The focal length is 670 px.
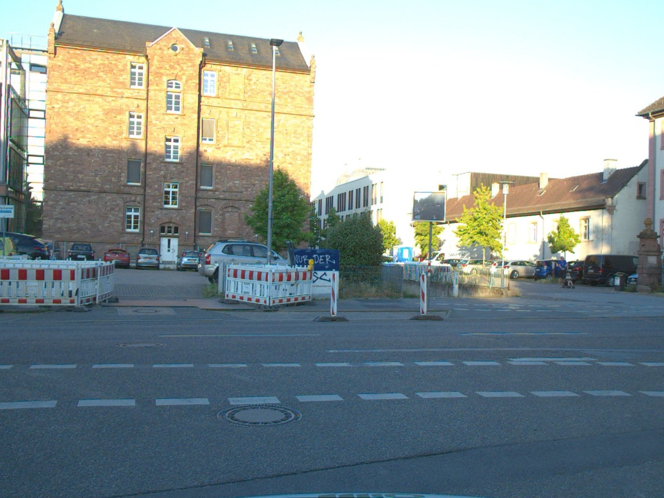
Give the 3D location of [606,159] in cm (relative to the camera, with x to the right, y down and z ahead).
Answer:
(2281, -709, 5543)

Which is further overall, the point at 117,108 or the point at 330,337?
the point at 117,108

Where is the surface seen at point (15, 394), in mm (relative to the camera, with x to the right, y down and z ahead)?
(-2999, 1319, 6388)

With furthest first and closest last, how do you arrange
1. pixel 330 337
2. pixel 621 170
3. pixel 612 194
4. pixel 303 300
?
pixel 621 170, pixel 612 194, pixel 303 300, pixel 330 337

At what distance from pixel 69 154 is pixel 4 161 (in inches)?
193

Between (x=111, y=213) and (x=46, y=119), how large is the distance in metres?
8.82

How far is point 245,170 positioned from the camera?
59265 millimetres

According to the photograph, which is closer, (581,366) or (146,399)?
(146,399)

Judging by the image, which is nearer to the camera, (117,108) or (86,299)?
(86,299)

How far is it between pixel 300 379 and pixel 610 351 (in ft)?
18.2

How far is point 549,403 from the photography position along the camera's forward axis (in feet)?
22.5

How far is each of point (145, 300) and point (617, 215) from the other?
137 ft

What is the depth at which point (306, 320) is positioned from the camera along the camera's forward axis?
16.8 m

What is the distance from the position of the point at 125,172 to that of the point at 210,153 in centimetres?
726

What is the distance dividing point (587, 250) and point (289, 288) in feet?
134

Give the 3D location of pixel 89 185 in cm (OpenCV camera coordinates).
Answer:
(-2013, -504, 5558)

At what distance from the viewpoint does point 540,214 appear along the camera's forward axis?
60.3 metres

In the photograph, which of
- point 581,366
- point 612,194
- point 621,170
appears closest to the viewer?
point 581,366

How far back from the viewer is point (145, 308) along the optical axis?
17.7m

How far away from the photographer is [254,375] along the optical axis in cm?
777

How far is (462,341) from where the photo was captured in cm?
1182

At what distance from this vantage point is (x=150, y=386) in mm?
6970

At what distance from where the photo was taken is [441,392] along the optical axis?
7110 mm
